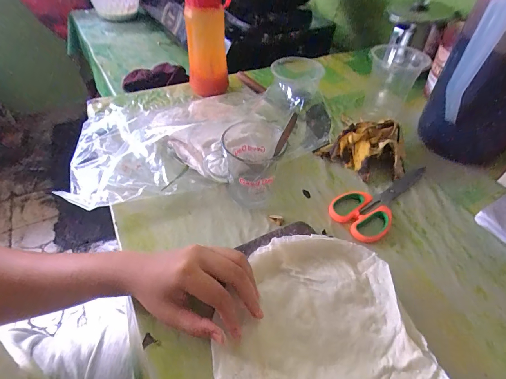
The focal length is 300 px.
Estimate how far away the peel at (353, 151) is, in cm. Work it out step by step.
Opposite edges: (313, 152), (404, 152)
Actual span across the view ≈ 14.5 cm
Apparent span = 404 − 313 = 91 px
Depth = focal length × actual span / apparent span = 300 × 14.5 / 91 = 47.8 cm
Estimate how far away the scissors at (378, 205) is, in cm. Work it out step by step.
Opposite edges: (328, 206), (424, 173)
Actual span across the view ≈ 14.7 cm
Apparent span = √((424 − 328)² + (206 − 173)²) = 102 px
Depth = focal length × actual span / apparent span = 300 × 14.7 / 102 = 43.2 cm
